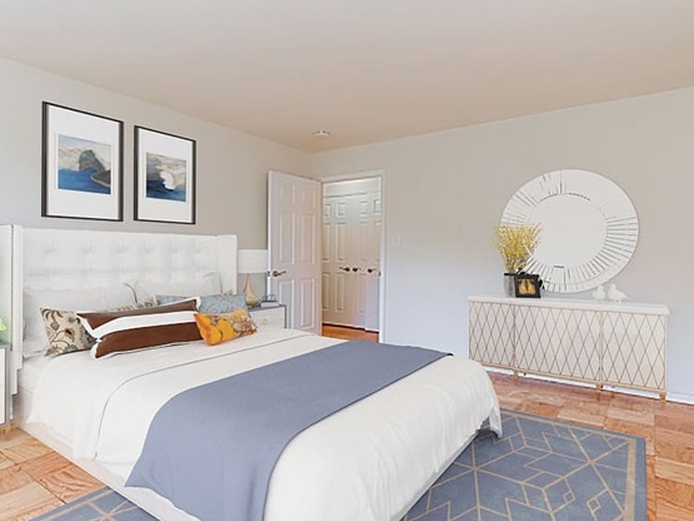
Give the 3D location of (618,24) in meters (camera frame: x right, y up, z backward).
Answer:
(1.52, 1.32, -2.51)

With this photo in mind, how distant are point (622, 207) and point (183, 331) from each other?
3.66 metres

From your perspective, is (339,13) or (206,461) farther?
(339,13)

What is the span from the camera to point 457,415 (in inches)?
85.5

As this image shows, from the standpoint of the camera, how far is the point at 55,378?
2.33 metres

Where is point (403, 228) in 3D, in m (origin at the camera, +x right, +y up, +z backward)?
(0.63, 0.36, -5.01)

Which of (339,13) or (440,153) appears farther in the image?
(440,153)

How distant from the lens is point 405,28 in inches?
99.3

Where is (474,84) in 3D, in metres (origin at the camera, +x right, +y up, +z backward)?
(0.97, 1.34, -3.39)

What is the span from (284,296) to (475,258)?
2153mm

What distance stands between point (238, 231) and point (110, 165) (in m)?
1.45

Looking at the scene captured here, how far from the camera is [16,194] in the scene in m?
3.00

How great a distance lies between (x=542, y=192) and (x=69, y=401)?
402 cm

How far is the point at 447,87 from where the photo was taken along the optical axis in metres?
3.43

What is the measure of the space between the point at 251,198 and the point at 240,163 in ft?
1.29

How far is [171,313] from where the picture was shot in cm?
292

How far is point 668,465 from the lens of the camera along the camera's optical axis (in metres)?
2.54

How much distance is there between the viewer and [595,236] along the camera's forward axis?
12.9 ft

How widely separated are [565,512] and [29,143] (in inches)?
155

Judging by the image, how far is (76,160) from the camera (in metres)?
3.29

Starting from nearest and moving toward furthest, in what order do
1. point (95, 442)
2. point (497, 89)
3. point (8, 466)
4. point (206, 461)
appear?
point (206, 461), point (95, 442), point (8, 466), point (497, 89)

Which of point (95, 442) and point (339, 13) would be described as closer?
point (95, 442)

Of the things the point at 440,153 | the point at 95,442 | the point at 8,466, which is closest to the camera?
the point at 95,442
